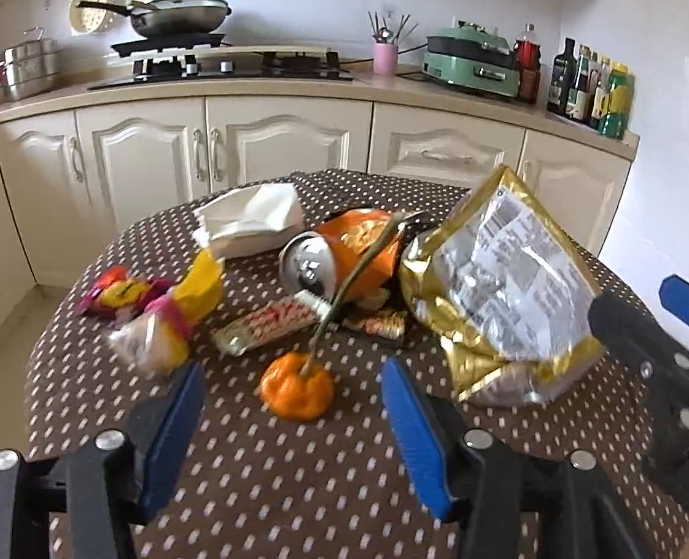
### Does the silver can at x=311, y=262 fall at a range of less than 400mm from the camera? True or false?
True

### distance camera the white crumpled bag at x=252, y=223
307mm

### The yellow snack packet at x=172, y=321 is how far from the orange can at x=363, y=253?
138mm

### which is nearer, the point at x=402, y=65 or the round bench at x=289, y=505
The round bench at x=289, y=505

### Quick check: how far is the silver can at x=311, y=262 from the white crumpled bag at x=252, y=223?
80mm

